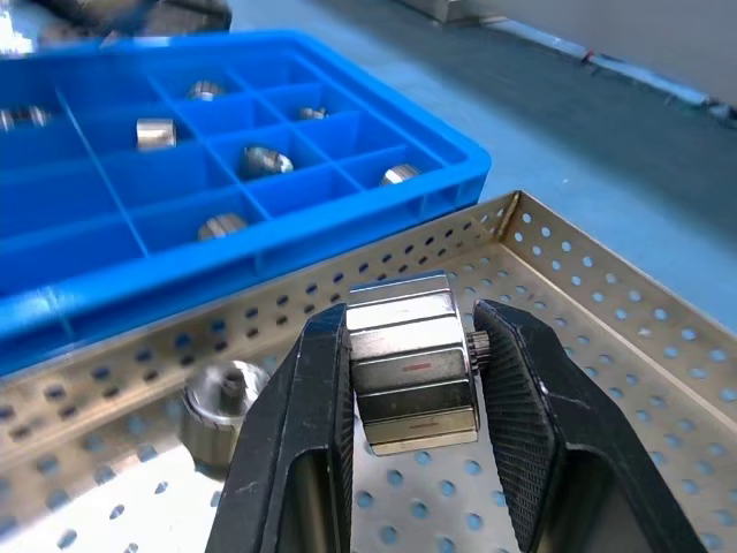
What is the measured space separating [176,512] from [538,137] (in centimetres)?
39.4

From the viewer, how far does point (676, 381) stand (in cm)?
22.3

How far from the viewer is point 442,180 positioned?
0.746 ft

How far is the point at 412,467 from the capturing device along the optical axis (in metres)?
0.178

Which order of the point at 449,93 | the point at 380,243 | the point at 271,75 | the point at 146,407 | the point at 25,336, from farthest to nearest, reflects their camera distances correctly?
1. the point at 449,93
2. the point at 271,75
3. the point at 380,243
4. the point at 146,407
5. the point at 25,336

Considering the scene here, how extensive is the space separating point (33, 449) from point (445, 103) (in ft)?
1.362

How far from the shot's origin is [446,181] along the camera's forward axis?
0.227 metres

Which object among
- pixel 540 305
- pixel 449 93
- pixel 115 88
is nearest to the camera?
pixel 540 305

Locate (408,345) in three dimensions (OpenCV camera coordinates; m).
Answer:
(0.009, 0.013, 0.087)

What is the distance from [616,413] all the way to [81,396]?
0.170 meters

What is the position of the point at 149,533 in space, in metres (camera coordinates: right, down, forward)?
(-0.070, 0.085, 0.148)

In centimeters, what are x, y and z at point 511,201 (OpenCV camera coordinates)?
(8.8, -4.4, 26.9)

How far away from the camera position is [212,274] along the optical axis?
0.171 metres

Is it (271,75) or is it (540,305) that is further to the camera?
(271,75)

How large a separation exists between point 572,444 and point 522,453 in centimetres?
1.4

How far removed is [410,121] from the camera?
0.286m

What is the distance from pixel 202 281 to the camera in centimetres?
17.0

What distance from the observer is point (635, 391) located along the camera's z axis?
217 millimetres

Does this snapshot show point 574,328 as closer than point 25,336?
No

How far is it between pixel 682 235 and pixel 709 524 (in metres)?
0.209

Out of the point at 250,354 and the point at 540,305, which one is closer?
the point at 250,354

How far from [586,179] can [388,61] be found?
0.882ft

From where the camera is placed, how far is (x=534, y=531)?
66 millimetres
